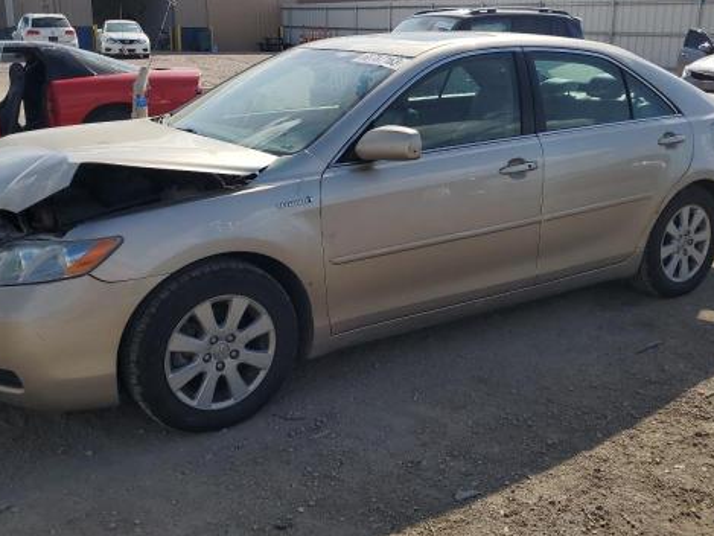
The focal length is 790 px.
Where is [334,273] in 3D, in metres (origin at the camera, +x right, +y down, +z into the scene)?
(-0.10, 0.02, 3.50)

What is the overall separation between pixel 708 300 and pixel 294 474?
312 cm

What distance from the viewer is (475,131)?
12.9 feet

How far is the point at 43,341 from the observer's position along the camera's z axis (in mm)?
2934

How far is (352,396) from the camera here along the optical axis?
3736 millimetres

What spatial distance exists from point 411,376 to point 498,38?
1.85 m

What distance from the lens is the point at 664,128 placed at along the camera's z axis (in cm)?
458

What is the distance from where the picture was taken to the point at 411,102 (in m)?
3.75

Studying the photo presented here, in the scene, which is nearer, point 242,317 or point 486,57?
point 242,317

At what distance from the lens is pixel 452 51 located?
3944mm

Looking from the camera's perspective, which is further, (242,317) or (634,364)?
(634,364)

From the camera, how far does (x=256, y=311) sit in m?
3.35

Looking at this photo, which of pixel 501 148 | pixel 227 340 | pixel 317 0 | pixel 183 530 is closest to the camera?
pixel 183 530

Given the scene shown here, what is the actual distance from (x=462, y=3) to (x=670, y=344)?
79.0ft

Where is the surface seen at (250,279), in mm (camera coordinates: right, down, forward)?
(-443, 47, 3271)

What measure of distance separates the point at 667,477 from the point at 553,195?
155cm

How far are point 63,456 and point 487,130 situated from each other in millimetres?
2483

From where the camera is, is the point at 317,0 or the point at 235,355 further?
the point at 317,0

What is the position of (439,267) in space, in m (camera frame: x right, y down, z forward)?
(0.40, 0.00, 3.81)

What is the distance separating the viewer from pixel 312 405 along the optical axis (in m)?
3.64

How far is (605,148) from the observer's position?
169 inches

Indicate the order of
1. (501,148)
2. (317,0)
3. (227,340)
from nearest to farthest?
(227,340) → (501,148) → (317,0)

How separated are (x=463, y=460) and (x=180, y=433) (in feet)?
3.88
